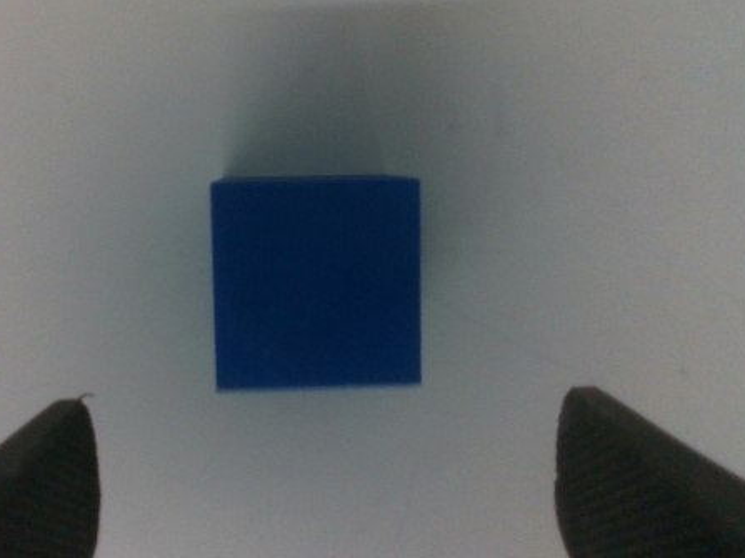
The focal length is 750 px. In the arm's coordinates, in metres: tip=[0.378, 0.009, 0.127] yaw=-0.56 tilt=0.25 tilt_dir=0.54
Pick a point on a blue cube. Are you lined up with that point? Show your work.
Blue cube: at (312, 234)
Where the gripper would land: (287, 350)
Error right in the picture ≈ 0.007 m
Error up in the picture ≈ 0.028 m
Picture right, in the arm's axes = (cos(yaw), sin(yaw)) = (cos(-0.56), sin(-0.56)) = (0.847, -0.531)
Picture up, in the arm's axes = (-sin(yaw), cos(yaw)) = (0.531, 0.847)
Move = error right * picture right + error up * picture up = 0.007 * (0.847, -0.531) + 0.028 * (0.531, 0.847) = (0.021, 0.020) m
New position = tip + move = (0.378, 0.009) + (0.021, 0.020) = (0.399, 0.029) m
Length of the move = sqrt(0.021^2 + 0.020^2) = 0.029 m
Lined up (within 0.02 m)? 0.029 >= 0.02, so no
